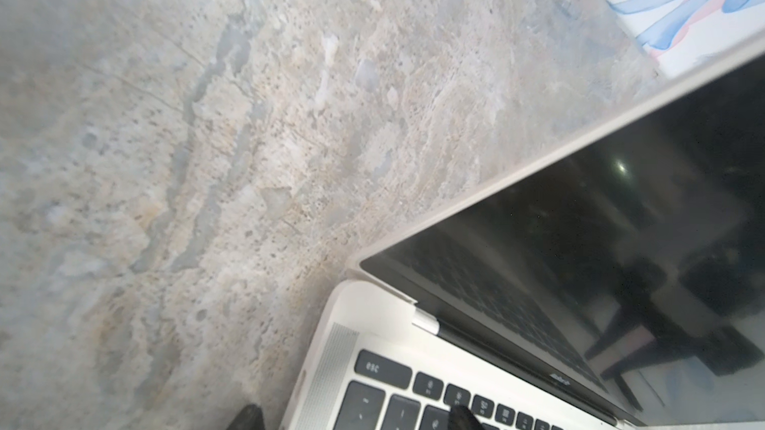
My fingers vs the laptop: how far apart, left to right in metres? right 0.082 m
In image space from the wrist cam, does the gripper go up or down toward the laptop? up
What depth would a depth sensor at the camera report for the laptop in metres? around 0.103 m
